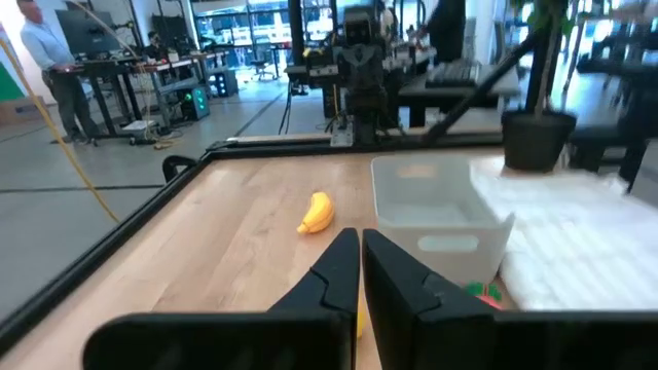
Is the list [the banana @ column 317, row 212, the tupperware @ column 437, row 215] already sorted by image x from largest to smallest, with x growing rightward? No.
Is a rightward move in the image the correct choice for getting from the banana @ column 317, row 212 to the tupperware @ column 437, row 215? Yes.
